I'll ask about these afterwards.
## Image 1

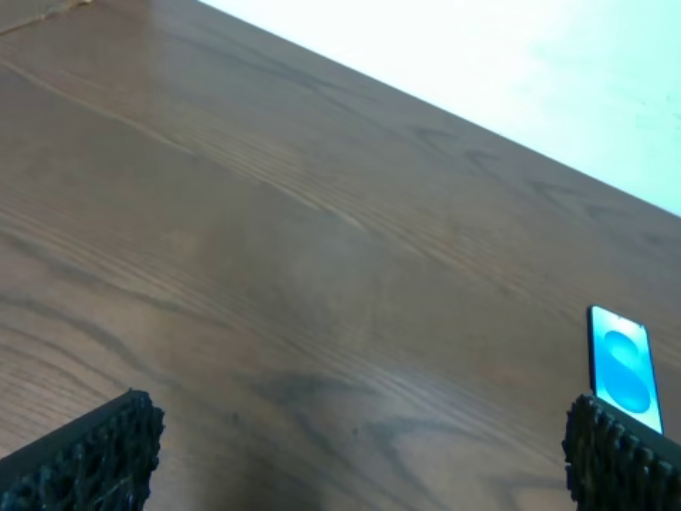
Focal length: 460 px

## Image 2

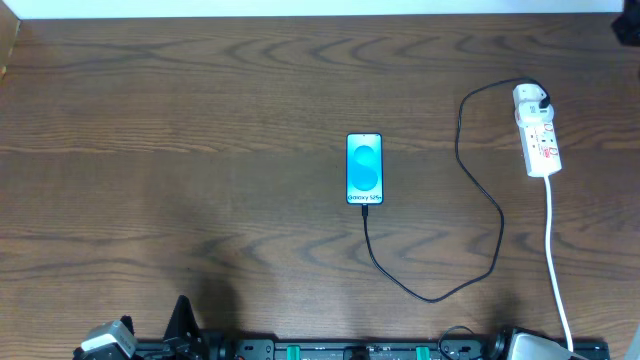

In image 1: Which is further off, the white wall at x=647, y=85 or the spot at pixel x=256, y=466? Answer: The white wall at x=647, y=85.
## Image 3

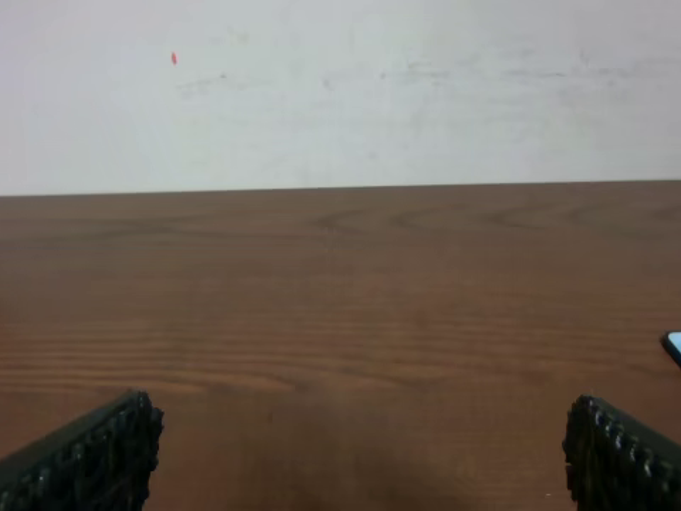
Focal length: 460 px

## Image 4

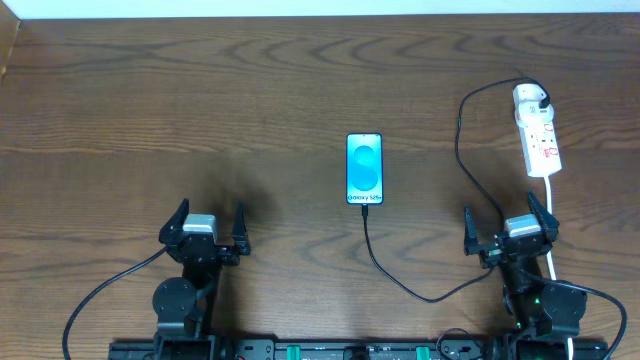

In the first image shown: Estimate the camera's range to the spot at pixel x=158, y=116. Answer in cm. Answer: Around 56.1 cm.
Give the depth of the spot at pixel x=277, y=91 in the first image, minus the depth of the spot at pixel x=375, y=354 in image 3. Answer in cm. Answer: 32.2 cm.
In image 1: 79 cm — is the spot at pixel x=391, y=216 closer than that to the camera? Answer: Yep.
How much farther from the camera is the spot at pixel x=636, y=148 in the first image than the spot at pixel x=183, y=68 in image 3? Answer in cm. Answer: 14.6 cm.
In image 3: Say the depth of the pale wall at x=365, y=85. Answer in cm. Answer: Around 55.8 cm.
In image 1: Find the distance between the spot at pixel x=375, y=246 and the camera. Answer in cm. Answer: Around 51.3 cm.
